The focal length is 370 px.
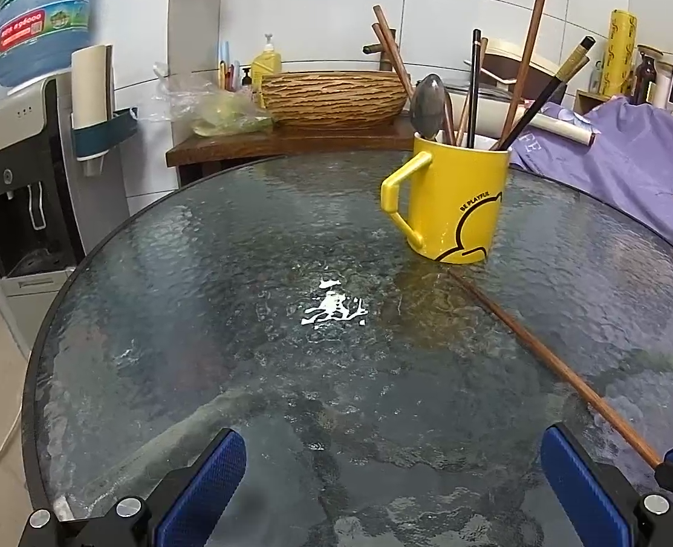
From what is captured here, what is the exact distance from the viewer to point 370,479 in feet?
0.50

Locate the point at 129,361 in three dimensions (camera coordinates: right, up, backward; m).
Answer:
(-0.145, -0.054, -0.222)

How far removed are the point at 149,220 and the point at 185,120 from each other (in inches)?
21.82

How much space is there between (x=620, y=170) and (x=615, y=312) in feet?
2.11

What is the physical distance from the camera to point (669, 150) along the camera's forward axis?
0.66m

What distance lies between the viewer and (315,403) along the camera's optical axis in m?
0.19

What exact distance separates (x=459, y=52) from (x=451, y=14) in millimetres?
146

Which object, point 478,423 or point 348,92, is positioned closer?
point 478,423

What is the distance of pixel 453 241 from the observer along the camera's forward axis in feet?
0.99

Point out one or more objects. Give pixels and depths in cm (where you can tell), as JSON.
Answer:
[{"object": "metal spoon", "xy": [430, 103], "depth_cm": 25.3}, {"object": "water dispenser", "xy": [26, 182]}, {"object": "woven basket", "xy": [335, 97], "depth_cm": 76.7}, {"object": "round glass table", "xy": [214, 291]}, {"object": "yellow mug", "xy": [451, 204], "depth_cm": 28.6}]

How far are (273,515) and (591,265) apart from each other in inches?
14.49

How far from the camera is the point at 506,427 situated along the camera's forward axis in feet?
0.56

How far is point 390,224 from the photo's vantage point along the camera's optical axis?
38.7cm

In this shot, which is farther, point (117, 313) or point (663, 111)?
point (663, 111)

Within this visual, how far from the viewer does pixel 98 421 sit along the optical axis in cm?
18.0

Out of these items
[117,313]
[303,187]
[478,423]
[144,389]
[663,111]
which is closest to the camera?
[478,423]

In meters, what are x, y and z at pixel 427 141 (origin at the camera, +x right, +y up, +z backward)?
(0.069, 0.107, -0.276)

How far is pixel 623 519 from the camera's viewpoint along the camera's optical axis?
0.05m
